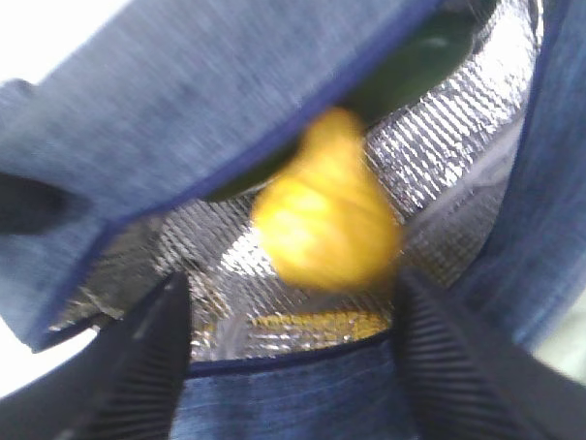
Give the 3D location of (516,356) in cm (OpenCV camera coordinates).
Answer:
(3.7, 2.3, 8.1)

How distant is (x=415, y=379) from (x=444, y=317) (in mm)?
21

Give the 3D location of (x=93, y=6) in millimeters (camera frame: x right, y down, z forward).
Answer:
(-143, -153, 339)

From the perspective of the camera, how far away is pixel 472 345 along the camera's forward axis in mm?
84

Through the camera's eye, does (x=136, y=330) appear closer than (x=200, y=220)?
Yes

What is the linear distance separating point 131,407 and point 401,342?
62 mm

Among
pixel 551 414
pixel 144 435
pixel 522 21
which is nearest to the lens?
pixel 551 414

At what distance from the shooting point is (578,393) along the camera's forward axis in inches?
2.74

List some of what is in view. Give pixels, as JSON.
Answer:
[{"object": "yellow pear", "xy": [324, 214]}, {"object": "dark green cucumber", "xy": [420, 59]}]

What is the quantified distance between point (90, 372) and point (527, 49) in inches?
11.14

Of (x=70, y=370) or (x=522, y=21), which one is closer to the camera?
(x=70, y=370)

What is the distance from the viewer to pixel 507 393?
0.229 feet

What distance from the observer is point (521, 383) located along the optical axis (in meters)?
0.073

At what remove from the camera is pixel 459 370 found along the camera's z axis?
3.21 inches

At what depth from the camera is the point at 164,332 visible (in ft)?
0.317

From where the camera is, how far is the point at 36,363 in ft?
1.071

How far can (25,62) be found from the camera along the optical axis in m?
0.349
